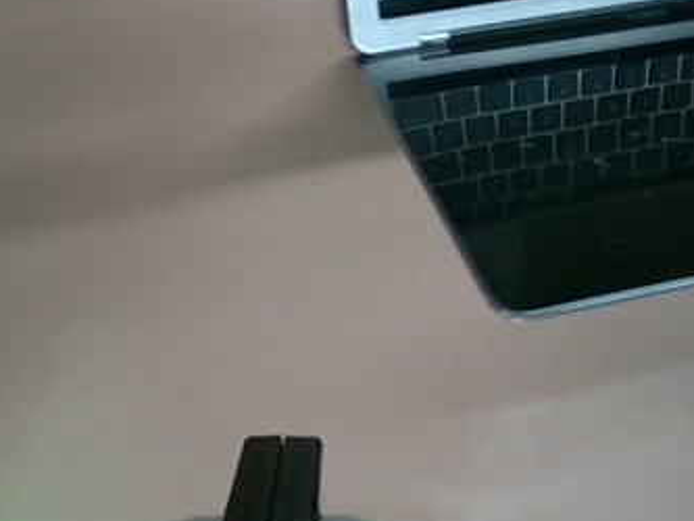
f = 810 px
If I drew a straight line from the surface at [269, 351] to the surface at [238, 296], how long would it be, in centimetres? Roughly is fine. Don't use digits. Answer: Four centimetres
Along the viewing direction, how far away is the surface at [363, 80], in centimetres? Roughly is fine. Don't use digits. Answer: Forty centimetres
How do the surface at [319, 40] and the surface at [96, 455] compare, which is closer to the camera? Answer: The surface at [319, 40]
